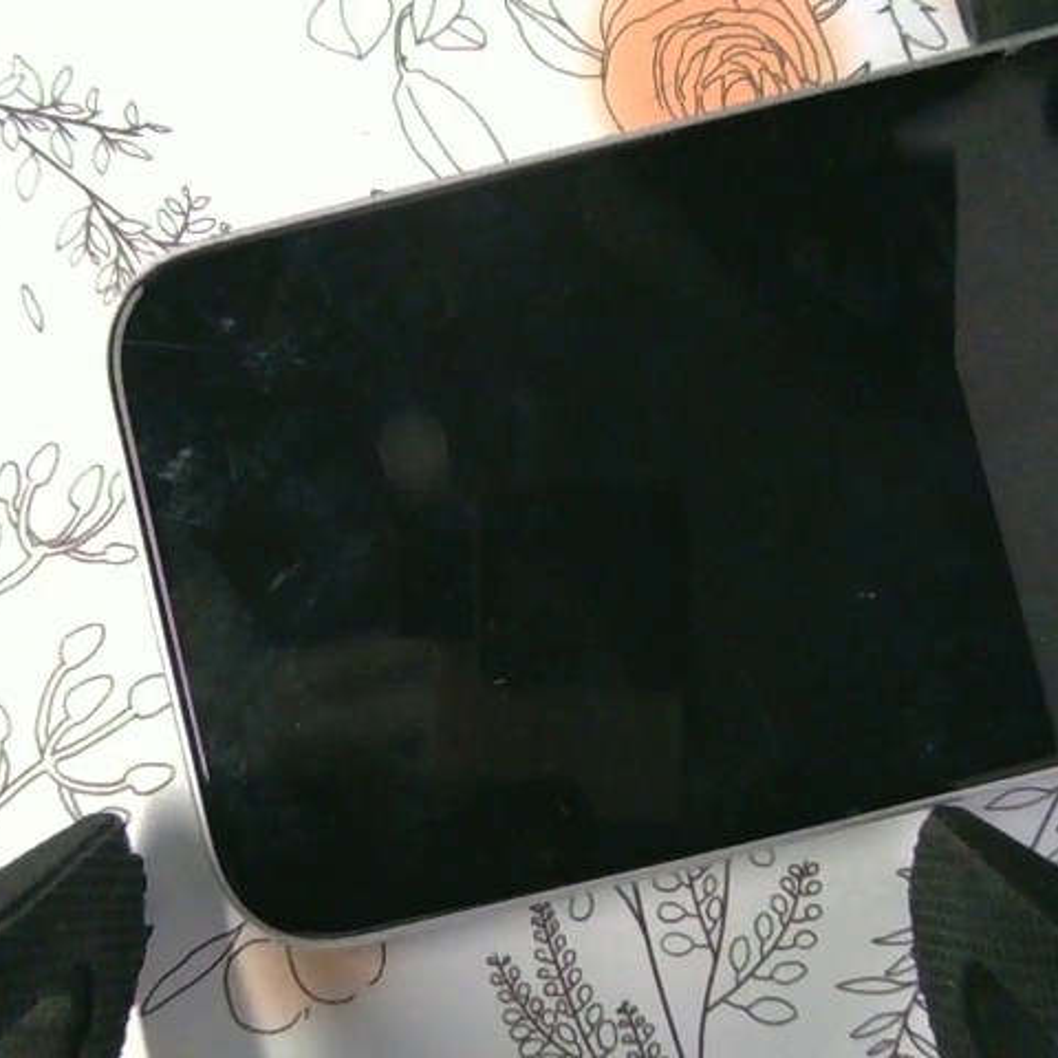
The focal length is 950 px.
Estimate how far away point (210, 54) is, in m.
0.106
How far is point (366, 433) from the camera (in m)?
0.094
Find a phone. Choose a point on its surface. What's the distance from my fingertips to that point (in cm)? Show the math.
Where the fingertips would meet: at (534, 874), depth ~ 9.5 cm
Phone: at (781, 468), depth ~ 9.4 cm
Forward = object depth - fingertip depth = 9.4 - 9.5 = -0.1 cm
Right of the fingertips ~ 2.4 cm
Down from the fingertips ~ -4.1 cm
Straight-line distance = sqrt(forward**2 + right**2 + down**2) = sqrt((-0.1)**2 + 2.4**2 + (-4.1)**2) = 4.8 cm
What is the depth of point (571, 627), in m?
0.093
